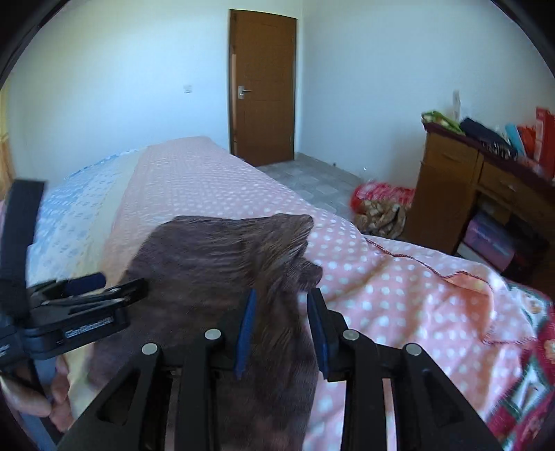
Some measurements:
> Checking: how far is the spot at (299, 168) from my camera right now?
236 centimeters.
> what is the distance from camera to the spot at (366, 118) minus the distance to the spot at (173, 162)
92 centimeters.
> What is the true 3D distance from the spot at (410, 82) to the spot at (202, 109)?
199 centimeters.
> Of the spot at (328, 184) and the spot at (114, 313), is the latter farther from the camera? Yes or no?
No.
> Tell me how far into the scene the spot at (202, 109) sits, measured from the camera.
184 centimeters.
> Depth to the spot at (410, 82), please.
108 centimeters.
